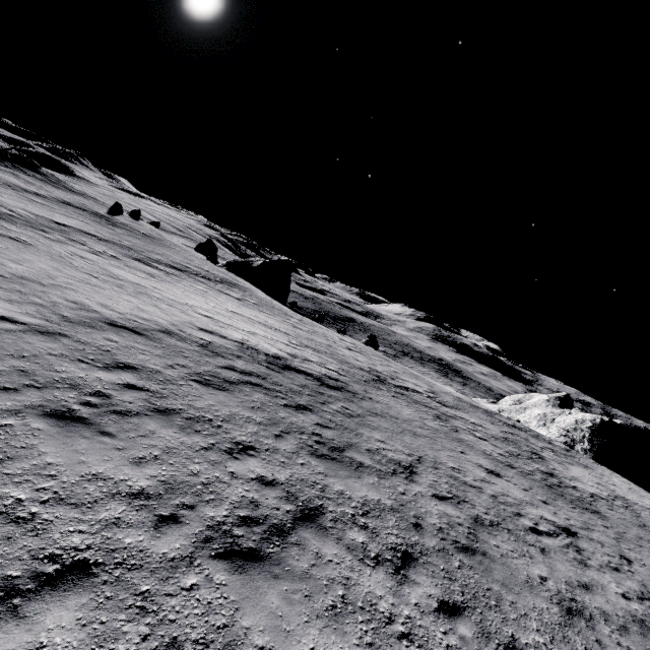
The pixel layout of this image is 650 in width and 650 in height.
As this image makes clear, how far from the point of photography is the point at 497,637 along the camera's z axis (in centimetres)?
580

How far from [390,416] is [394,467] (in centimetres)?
496

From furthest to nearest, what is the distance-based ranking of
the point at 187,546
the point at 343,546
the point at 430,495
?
1. the point at 430,495
2. the point at 343,546
3. the point at 187,546

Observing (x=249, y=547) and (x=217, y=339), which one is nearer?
(x=249, y=547)

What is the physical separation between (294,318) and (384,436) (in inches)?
751

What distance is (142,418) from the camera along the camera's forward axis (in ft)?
23.4

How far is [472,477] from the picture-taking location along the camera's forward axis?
1259 cm

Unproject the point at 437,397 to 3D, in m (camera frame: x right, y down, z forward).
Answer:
(8.41, 5.44, 24.34)

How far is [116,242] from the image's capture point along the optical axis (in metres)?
26.9

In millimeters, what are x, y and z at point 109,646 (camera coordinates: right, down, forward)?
(-2262, 3369, 3406)

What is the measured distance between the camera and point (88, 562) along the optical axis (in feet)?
13.3

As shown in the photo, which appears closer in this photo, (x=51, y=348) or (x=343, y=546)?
(x=343, y=546)

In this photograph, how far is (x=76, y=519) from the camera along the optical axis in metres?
4.48

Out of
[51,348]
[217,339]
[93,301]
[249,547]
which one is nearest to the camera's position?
[249,547]

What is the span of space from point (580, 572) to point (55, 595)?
12546 mm

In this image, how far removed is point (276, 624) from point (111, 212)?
4980cm

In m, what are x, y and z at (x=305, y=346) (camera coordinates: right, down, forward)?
(-1.30, 1.43, 21.28)

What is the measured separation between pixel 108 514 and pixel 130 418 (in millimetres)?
2528

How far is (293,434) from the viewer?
9500 mm

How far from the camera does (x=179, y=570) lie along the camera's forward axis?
14.6ft

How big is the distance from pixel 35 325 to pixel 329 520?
30.0 ft

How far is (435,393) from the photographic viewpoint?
25.5 m

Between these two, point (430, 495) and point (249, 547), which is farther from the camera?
point (430, 495)
